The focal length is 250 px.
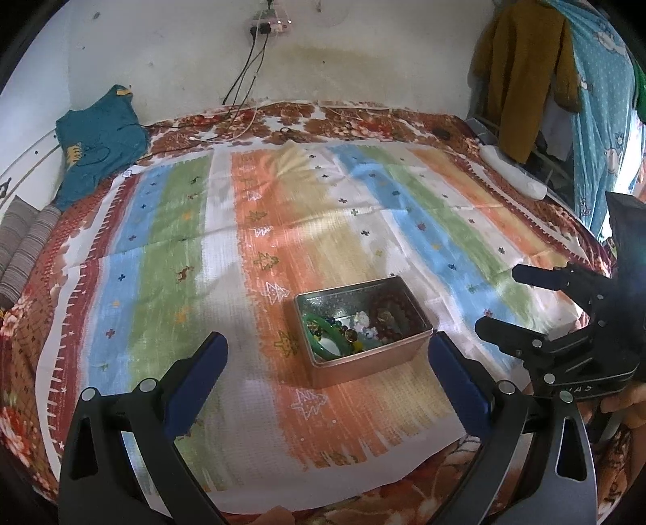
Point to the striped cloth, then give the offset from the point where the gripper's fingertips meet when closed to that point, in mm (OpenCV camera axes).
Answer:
(283, 242), offset (-76, -75, 290)

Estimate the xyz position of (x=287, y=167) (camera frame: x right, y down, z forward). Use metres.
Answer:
(-0.105, -0.262, 0.614)

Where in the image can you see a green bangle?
(319,323)

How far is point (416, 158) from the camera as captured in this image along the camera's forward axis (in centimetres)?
79.4

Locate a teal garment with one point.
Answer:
(97, 145)

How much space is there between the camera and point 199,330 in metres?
0.282

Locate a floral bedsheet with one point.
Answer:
(24, 323)

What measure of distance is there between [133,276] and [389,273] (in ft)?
1.428

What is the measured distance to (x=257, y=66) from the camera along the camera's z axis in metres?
0.756

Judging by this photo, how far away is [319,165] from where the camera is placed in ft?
2.087

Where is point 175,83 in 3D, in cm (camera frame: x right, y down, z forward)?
(-64.0, -76.7, 67.8)

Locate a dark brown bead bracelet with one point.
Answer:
(388, 311)

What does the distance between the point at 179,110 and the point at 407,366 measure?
1.196 m

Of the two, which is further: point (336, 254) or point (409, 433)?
point (336, 254)

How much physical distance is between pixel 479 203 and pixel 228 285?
71.7 cm

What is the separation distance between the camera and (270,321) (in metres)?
0.312

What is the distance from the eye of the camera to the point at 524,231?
1.893 ft

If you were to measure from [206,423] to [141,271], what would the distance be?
0.278 m

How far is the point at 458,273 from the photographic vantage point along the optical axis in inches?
16.53

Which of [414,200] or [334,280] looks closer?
[334,280]

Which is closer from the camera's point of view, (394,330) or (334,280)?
(394,330)

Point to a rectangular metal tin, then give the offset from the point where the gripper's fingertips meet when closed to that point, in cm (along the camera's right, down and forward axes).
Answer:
[363,366], offset (3.9, 7.0, 11.5)

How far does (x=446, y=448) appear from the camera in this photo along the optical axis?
0.620 feet
